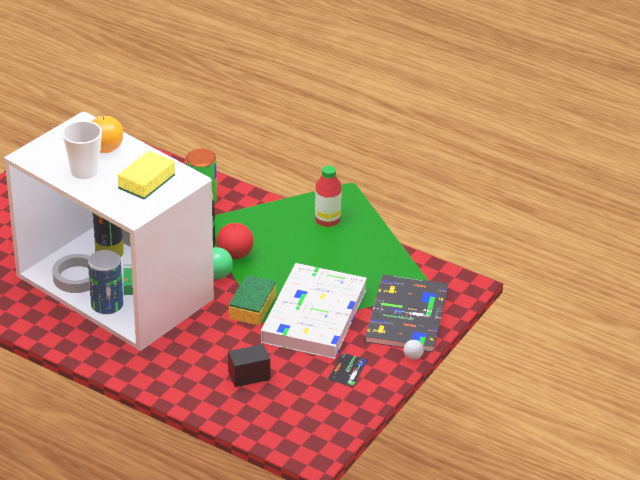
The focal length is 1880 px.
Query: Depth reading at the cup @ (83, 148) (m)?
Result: 3.65
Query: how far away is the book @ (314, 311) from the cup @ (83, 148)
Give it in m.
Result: 0.58
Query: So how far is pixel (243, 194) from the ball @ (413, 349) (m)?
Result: 0.66
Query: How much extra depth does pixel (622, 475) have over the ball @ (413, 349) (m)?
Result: 0.76
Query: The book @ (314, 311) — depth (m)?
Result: 3.82
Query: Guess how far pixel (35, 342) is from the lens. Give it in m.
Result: 3.78
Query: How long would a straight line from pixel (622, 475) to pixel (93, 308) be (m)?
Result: 1.42
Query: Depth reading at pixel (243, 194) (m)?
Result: 4.18
